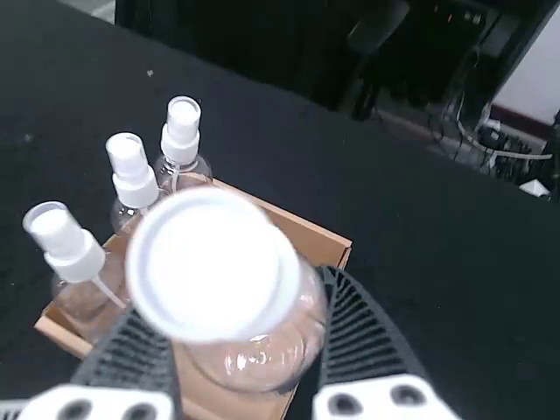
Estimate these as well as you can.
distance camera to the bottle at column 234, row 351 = 4.0 in
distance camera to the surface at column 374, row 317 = 3.8 in
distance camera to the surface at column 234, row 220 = 3.2 in
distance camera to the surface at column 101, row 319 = 8.4 in
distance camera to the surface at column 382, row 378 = 3.2 in
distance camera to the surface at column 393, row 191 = 14.9 in
